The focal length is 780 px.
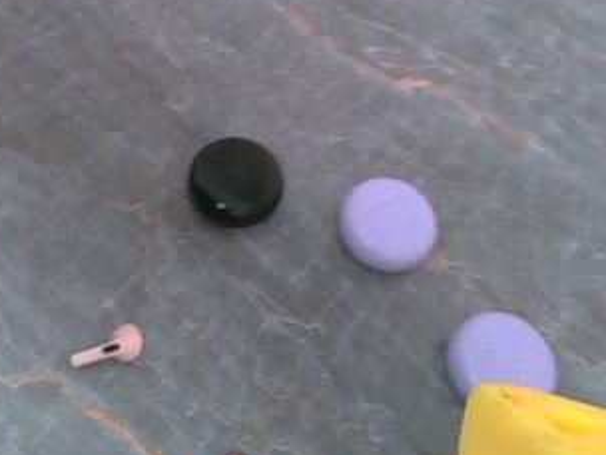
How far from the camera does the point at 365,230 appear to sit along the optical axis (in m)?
0.397

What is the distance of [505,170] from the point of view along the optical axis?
0.454m

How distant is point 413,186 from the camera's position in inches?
17.17

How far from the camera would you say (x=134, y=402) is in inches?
13.93

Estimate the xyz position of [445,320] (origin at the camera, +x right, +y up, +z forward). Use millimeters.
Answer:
(69, -44, 405)

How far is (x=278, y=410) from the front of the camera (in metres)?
0.367

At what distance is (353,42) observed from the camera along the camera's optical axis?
0.476 meters

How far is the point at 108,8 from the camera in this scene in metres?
0.450

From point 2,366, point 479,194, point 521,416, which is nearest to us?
point 521,416

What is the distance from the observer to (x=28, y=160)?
395 mm

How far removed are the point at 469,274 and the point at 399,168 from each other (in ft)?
0.222

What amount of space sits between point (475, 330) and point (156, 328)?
0.149m

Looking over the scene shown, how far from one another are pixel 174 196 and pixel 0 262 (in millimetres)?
93

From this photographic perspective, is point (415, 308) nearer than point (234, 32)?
Yes

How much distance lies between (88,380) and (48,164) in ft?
0.380

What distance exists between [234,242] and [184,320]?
1.90 inches

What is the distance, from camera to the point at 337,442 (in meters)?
0.366

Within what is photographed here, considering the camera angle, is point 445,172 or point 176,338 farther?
point 445,172

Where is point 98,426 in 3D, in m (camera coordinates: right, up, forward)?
(-0.090, -0.087, 0.346)

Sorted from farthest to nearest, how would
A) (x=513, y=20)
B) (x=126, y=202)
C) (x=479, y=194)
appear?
(x=513, y=20) > (x=479, y=194) > (x=126, y=202)

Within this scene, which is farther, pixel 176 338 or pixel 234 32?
pixel 234 32

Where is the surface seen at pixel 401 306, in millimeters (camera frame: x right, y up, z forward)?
(47, -38, 403)

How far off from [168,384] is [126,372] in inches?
0.78
